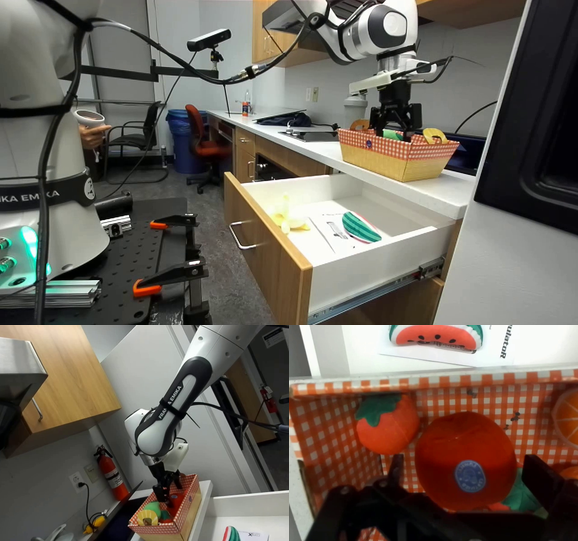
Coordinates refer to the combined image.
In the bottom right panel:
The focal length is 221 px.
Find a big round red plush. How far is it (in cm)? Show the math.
Location: (460, 451)
Edges: (416, 471), (514, 451)
Size in pixels = sqrt((514 - 416)^2 + (471 - 451)^2) = 100 px
True size: about 7.7 cm
Depth = focal length * true size / size in pixels = 221 * 7.7 / 100 = 17.0 cm
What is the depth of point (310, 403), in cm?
14.6
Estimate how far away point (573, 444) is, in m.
0.178
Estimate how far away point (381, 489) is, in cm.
11.1
